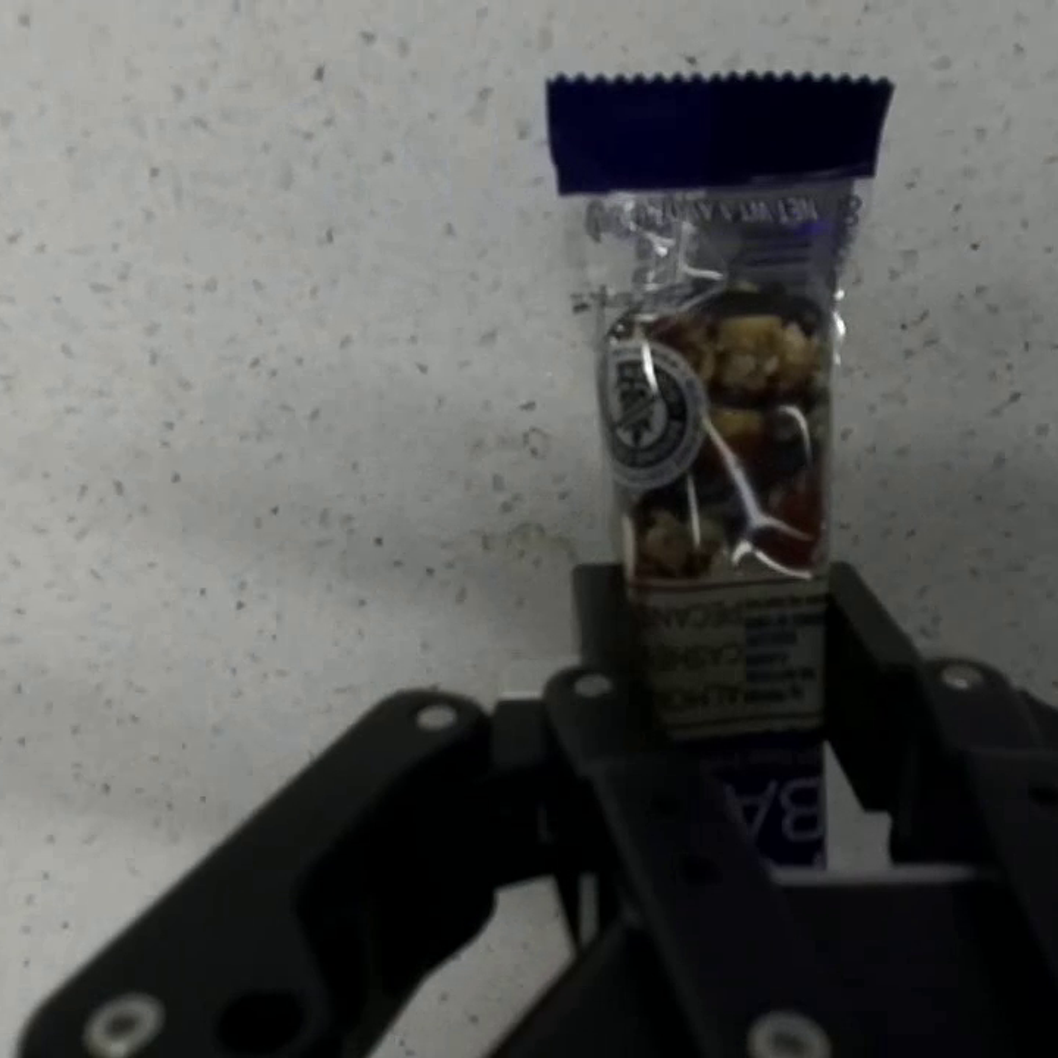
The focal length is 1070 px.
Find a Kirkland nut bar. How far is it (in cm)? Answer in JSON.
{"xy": [710, 163], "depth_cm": 13.6}
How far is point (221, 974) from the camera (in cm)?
8.3
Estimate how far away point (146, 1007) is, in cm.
8.0
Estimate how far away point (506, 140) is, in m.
0.202
